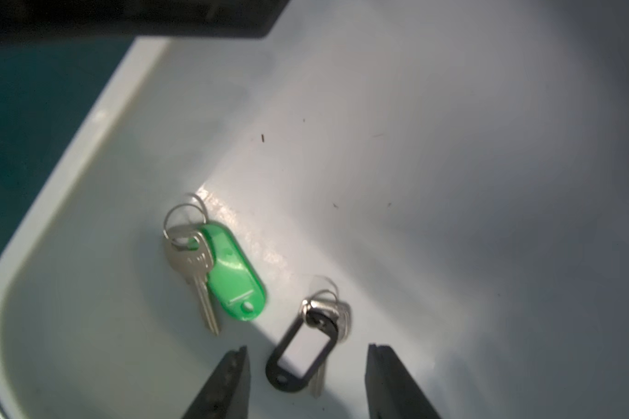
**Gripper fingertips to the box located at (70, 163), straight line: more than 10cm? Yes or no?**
No

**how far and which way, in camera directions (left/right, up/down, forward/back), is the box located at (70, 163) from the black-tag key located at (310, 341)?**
5.9cm to the left, then 7.3cm up, then 8.4cm back

